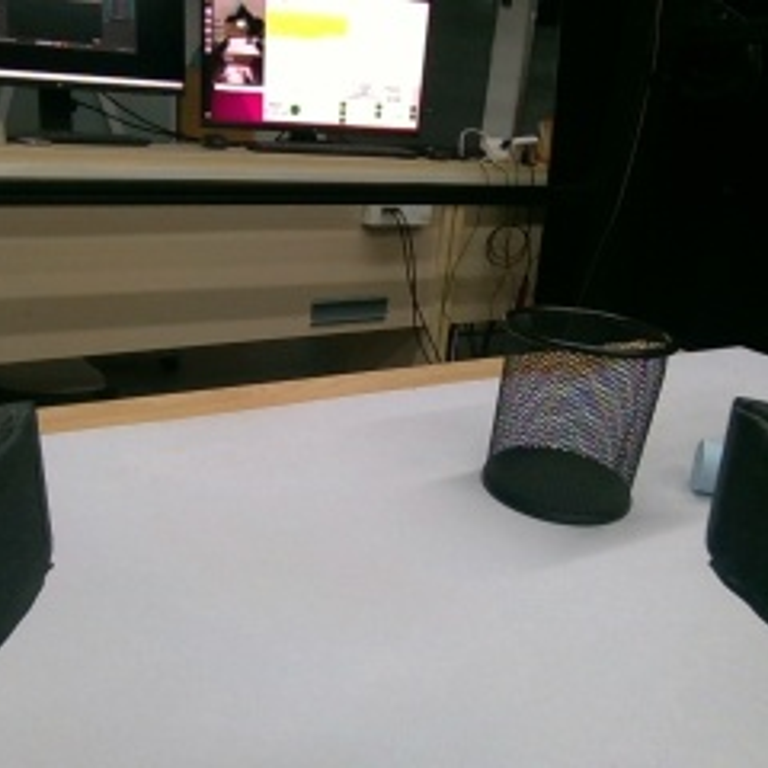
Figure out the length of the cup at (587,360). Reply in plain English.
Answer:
I'd put the cup at (587,360) at 4.9 inches.
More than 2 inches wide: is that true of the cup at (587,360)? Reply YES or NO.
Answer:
YES.
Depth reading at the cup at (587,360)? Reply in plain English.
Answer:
I'd estimate 13.1 inches.
